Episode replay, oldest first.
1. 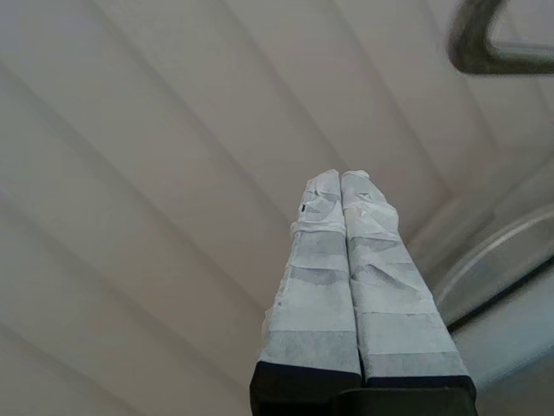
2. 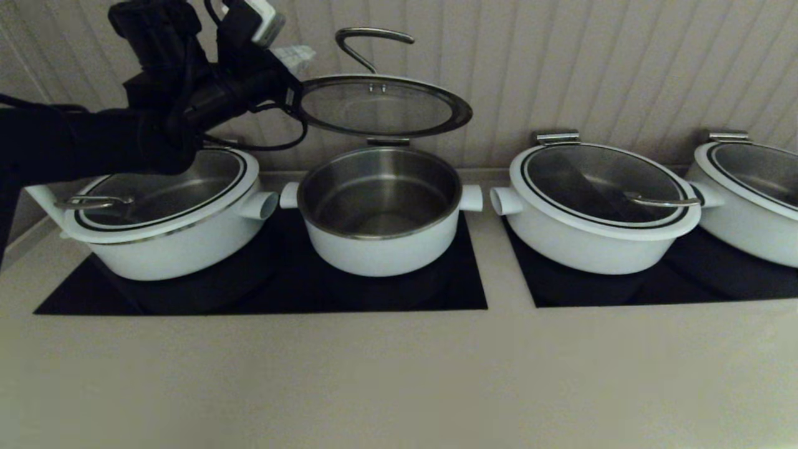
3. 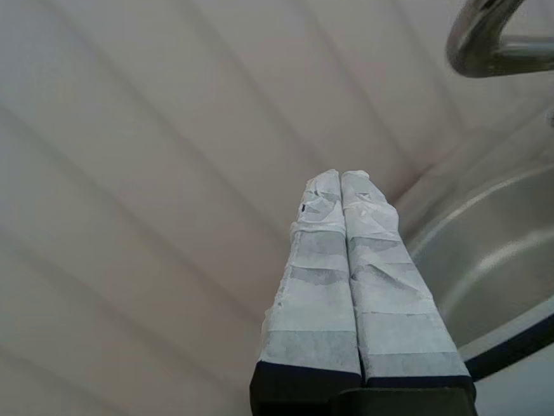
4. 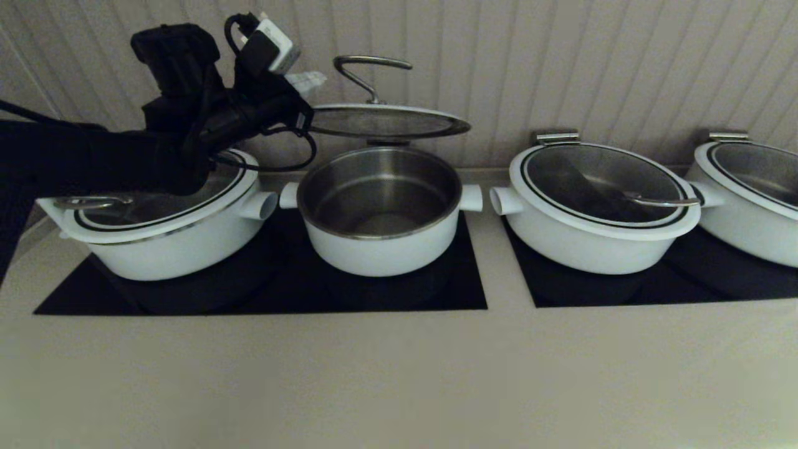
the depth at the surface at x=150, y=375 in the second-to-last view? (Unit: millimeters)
Looks like 397 millimetres.

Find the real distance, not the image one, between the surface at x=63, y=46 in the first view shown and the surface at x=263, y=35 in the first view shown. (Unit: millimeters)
roughly 145 millimetres

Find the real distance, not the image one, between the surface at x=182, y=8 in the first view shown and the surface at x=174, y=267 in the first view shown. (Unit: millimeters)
I get 209 millimetres.

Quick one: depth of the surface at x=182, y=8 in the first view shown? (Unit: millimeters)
Looks like 314 millimetres.

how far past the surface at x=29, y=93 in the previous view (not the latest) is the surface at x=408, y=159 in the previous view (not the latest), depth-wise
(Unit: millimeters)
It's 131 millimetres deeper.

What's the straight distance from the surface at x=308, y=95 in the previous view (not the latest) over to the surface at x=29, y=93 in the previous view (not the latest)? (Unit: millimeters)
Around 214 millimetres.

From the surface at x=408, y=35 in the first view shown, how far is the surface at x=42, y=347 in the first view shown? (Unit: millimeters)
My estimate is 419 millimetres.

